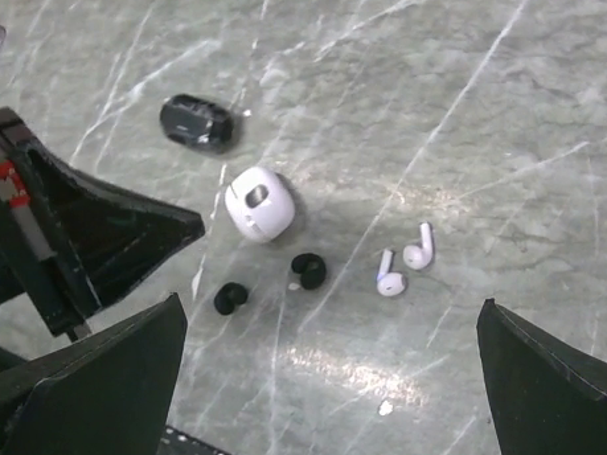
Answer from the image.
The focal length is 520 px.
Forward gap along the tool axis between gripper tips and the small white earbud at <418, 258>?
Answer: 12.8 centimetres from the fingertips.
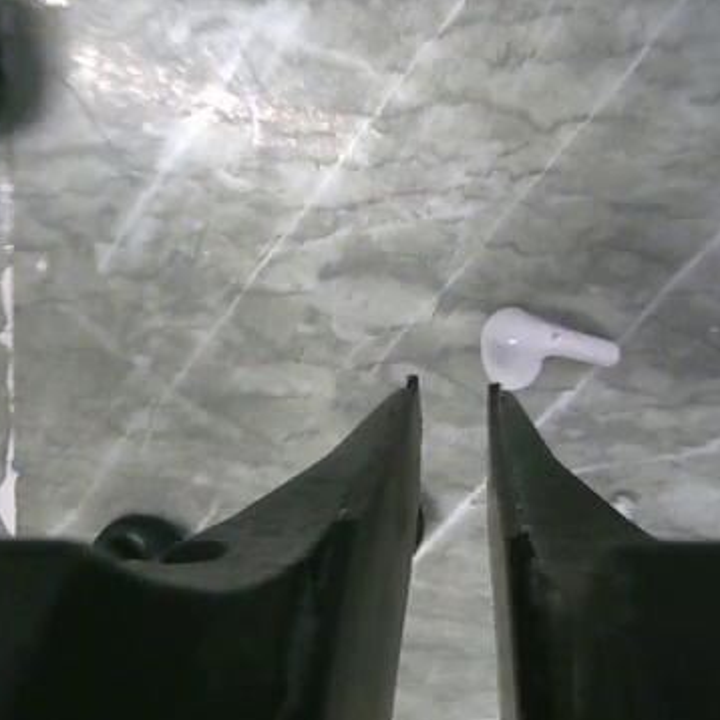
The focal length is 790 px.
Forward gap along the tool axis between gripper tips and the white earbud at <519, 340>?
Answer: 3.2 centimetres from the fingertips.
